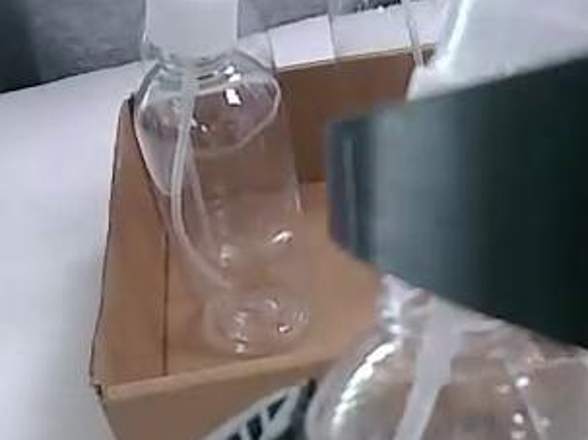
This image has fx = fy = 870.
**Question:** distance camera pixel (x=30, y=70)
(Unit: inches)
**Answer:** It's 20 in away.

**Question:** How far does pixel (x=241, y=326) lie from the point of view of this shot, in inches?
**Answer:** It's 12 in away.

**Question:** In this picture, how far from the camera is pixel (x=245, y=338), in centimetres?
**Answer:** Somewhere near 32 cm.

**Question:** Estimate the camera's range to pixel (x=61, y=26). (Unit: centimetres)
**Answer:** The camera is 50 cm from pixel (x=61, y=26).

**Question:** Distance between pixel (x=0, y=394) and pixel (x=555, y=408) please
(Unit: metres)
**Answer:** Just about 0.27 m.

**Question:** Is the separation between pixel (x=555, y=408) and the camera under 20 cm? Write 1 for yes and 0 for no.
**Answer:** 1

